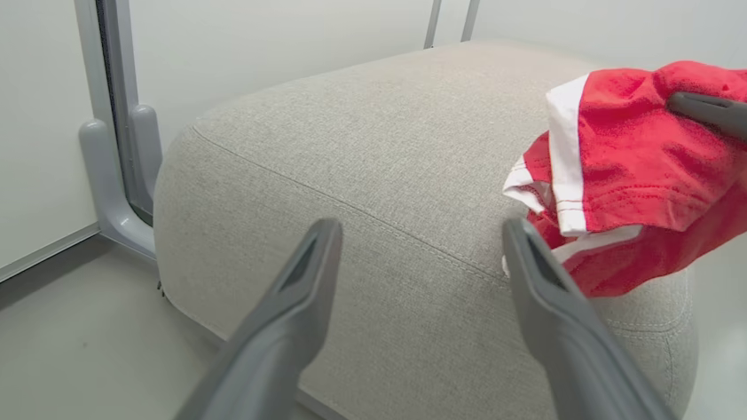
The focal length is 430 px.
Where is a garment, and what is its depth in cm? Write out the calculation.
Pixel: (642, 161)
Edge pixels: (620, 68), (724, 243)
Apparent size = √((724 - 620)² + (243 - 68)²) = 204 px
True size ≈ 10.4 cm
Distance from the camera = focal length × true size / apparent size = 430 × 10.4 / 204 = 21.9 cm
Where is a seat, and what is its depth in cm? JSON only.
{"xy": [365, 142], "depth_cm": 42.6}
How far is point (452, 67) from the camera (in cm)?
70.8
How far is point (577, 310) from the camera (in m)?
0.07
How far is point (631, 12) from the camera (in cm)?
123.2
